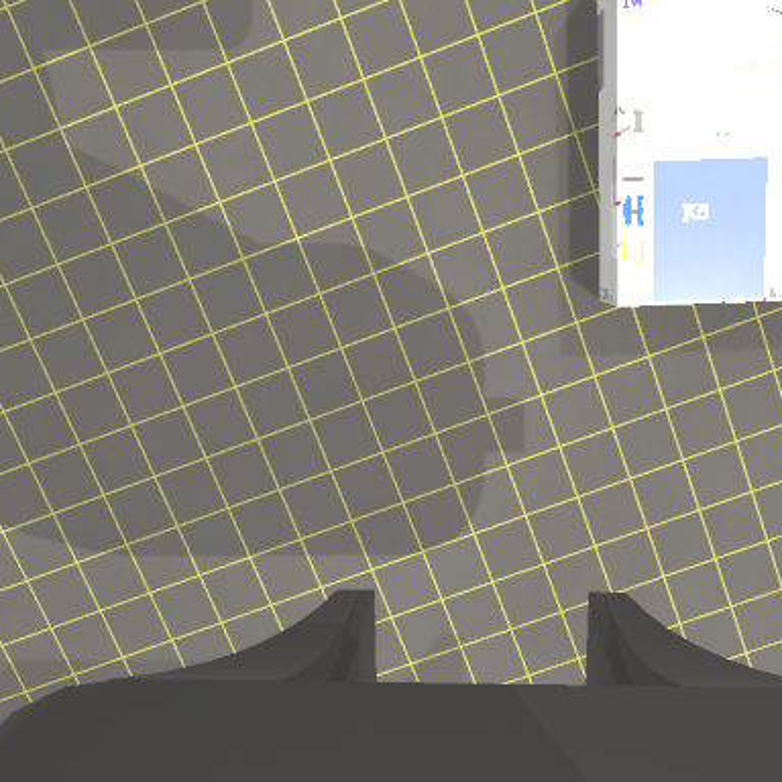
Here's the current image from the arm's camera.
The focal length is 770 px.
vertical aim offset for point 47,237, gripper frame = Up: 2.5 in.
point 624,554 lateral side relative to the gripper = Right.
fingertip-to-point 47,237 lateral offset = Left: 3.9 in.
